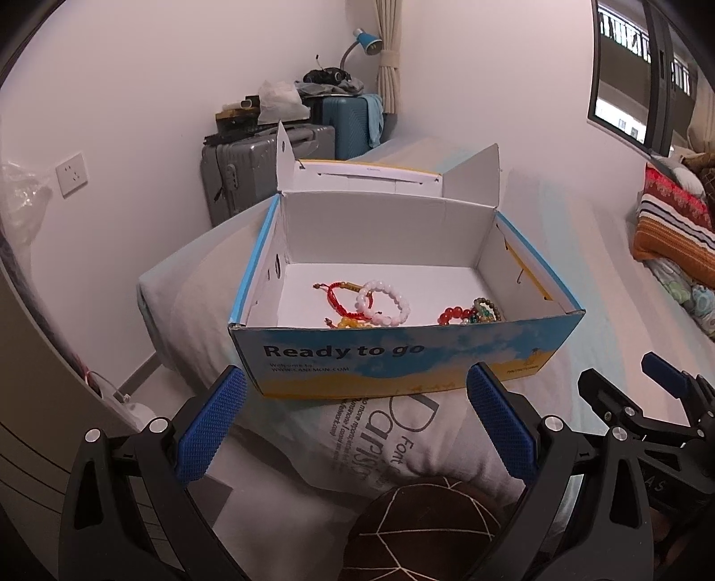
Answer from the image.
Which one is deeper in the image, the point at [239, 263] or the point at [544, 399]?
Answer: point at [239, 263]
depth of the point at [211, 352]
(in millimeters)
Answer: 332
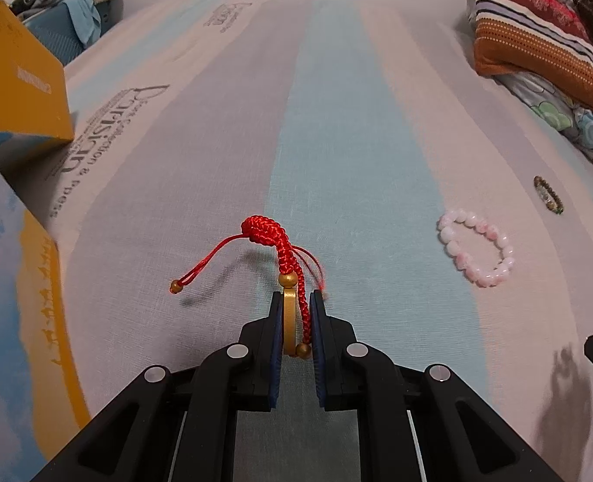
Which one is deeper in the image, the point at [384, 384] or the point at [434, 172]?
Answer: point at [434, 172]
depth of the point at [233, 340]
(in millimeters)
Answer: 135
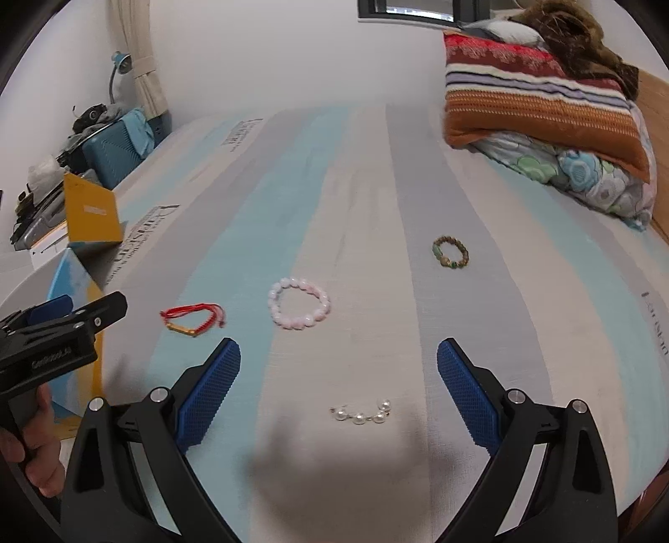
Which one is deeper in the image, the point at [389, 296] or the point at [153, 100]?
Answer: point at [153, 100]
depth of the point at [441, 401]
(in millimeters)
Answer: 198
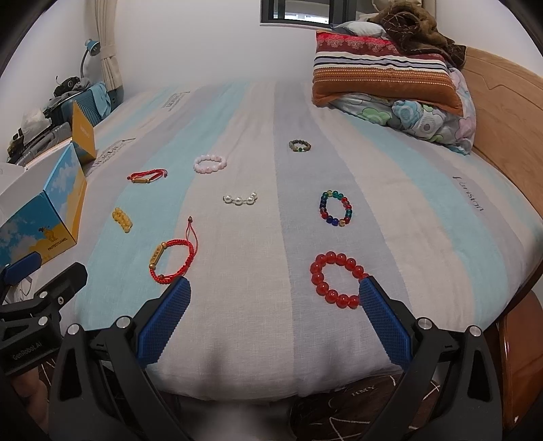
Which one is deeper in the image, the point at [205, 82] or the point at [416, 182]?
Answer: point at [205, 82]
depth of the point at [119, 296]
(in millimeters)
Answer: 189
